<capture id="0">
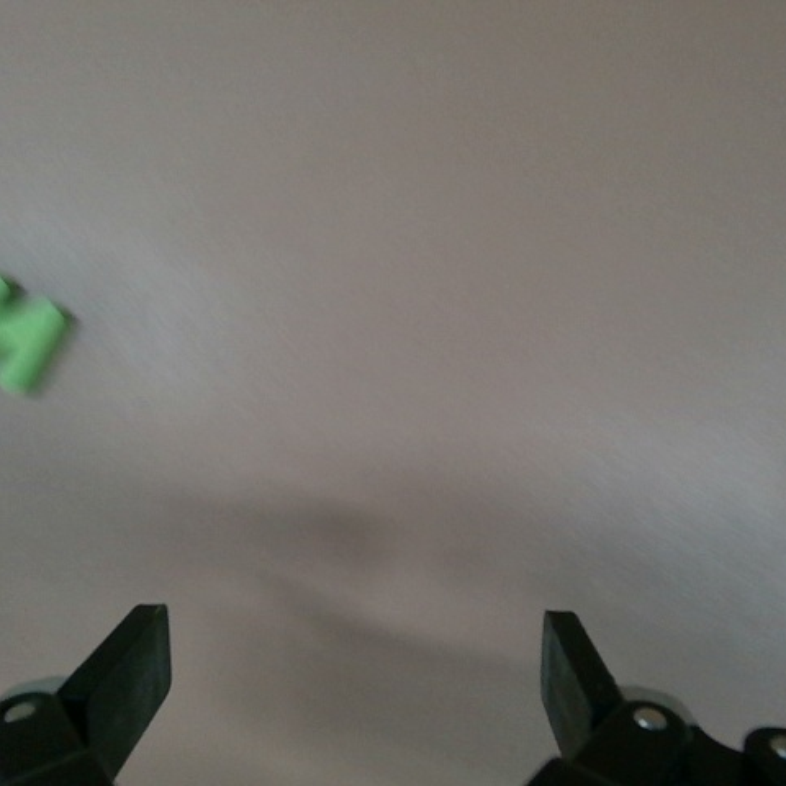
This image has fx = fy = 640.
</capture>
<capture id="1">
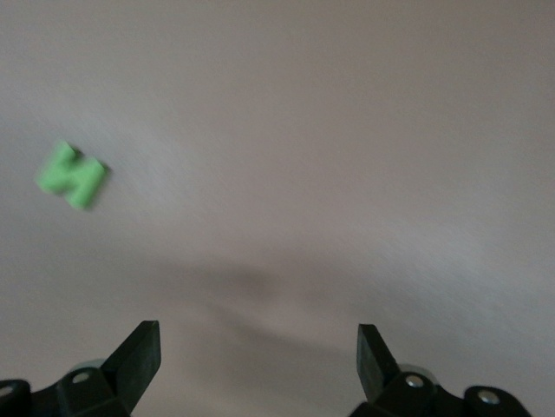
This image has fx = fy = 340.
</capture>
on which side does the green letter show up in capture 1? Left.
